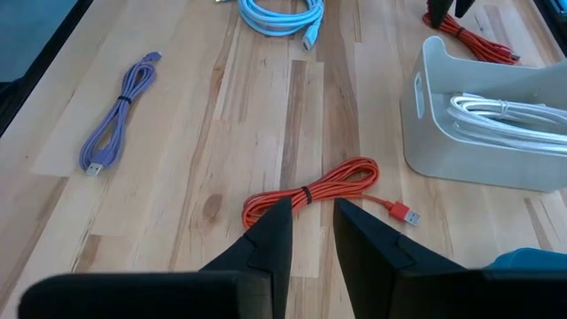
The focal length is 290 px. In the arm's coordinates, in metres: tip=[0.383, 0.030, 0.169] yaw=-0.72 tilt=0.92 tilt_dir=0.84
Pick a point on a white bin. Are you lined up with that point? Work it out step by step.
White bin: pixel (446, 156)
Where the gripper would land if lowered vertically: (297, 284)
Error right in the picture ~ 0.142 m
Error up in the picture ~ 0.107 m
Picture right, in the arm's axes = (cos(yaw), sin(yaw)) = (cos(-0.72), sin(-0.72)) = (0.752, -0.659)
Picture up, in the arm's axes = (-sin(yaw), cos(yaw)) = (0.659, 0.752)
Move = error right * picture right + error up * picture up = 0.142 * (0.752, -0.659) + 0.107 * (0.659, 0.752) = (0.177, -0.013) m
Target = tip + move = (0.383, 0.030) + (0.177, -0.013) = (0.560, 0.017) m
Distance to move = sqrt(0.177**2 + (-0.013)**2) = 0.177 m
Lined up (within 0.02 m)? 0.177 >= 0.02, so no
